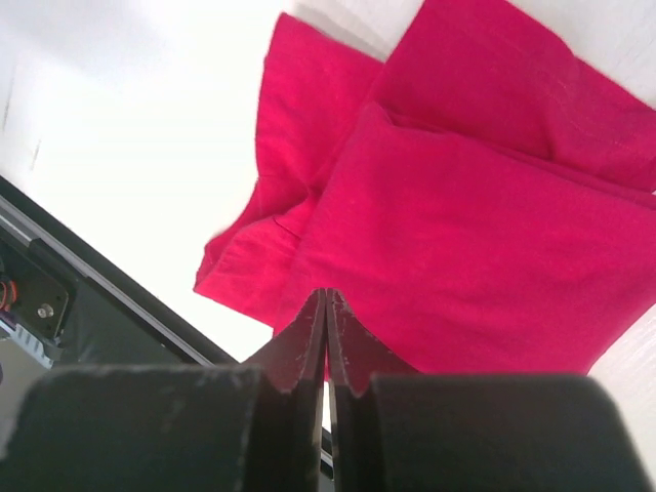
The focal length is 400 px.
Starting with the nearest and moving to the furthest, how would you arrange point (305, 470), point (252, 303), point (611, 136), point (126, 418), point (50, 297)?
1. point (126, 418)
2. point (305, 470)
3. point (611, 136)
4. point (252, 303)
5. point (50, 297)

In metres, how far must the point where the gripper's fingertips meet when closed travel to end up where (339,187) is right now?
0.094

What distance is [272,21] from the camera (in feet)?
0.833

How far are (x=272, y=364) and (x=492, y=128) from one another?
0.198 m

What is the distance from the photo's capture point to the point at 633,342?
0.237 meters

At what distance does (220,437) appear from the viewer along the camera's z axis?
0.031 m

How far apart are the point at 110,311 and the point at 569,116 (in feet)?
1.272

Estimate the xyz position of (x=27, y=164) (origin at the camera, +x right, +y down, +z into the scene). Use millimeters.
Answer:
(-271, -78, 355)

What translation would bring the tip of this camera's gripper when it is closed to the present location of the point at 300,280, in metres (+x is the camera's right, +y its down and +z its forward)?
(-0.017, 0.001, 0.111)

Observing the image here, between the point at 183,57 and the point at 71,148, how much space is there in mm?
136

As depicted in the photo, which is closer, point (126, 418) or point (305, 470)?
point (126, 418)

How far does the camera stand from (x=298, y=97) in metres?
0.240

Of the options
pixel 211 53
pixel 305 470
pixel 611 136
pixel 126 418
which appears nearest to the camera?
pixel 126 418

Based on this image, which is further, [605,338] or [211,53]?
[211,53]

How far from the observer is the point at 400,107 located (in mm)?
232

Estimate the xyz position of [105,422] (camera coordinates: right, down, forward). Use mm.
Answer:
(-18, 14, 31)

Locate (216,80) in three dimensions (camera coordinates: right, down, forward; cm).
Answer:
(-7.8, -11.9, 27.6)

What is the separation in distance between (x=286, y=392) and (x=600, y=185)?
0.748 ft

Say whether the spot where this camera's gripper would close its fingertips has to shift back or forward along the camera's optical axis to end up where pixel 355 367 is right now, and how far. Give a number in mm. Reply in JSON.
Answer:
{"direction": "back", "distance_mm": 71}

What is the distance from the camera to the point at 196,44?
27.4 centimetres

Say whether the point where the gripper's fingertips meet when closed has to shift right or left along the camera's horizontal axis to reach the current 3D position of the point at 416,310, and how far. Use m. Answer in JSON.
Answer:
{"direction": "right", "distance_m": 0.056}

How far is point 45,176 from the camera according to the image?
351mm

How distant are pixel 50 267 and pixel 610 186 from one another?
0.447m

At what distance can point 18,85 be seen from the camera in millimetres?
334

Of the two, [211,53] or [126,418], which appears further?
[211,53]

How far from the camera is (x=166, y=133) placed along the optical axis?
300 mm

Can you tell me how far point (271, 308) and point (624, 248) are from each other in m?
0.226
